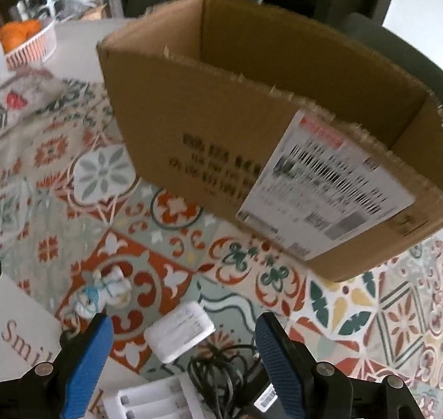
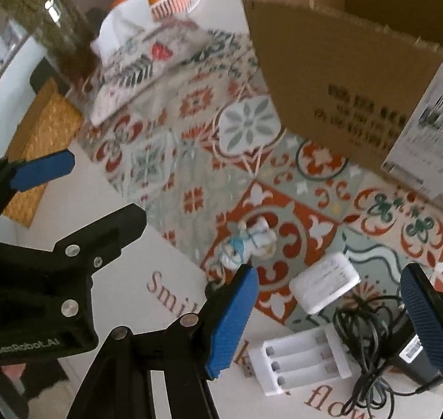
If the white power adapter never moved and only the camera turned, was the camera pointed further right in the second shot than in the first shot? no
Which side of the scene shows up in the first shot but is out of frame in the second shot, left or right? right
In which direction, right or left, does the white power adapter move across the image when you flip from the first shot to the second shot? right
